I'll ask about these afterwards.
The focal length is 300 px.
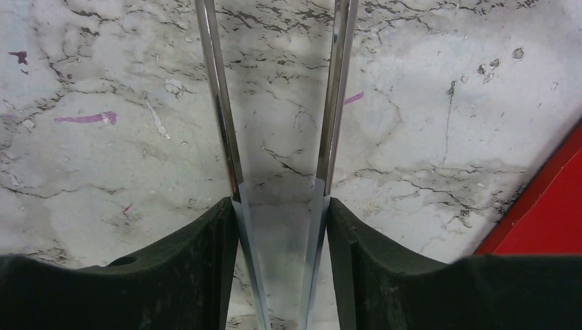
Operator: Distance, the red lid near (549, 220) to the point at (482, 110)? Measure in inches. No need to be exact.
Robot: Approximately 3 inches.
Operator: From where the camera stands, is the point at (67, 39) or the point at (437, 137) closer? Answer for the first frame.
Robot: The point at (67, 39).
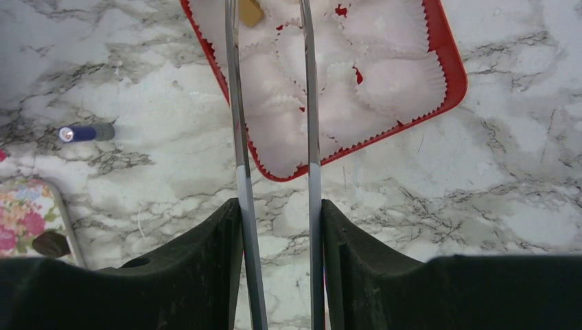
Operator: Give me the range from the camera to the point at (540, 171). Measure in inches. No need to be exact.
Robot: Approximately 12 inches.
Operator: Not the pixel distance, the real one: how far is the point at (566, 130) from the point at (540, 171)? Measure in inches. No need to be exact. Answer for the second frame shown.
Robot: Approximately 2 inches.
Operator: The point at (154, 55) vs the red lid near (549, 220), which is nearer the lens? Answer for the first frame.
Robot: The point at (154, 55).
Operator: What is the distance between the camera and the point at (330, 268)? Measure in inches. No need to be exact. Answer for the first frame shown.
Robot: Approximately 7 inches.
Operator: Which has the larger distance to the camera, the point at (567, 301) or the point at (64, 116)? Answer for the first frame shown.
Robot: The point at (64, 116).
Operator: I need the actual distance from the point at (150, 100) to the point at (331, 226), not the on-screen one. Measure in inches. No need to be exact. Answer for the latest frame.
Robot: Approximately 10 inches.
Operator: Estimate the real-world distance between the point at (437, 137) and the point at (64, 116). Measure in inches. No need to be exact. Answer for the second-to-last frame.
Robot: Approximately 7 inches.
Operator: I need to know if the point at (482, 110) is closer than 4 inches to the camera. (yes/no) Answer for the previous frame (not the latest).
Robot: No.
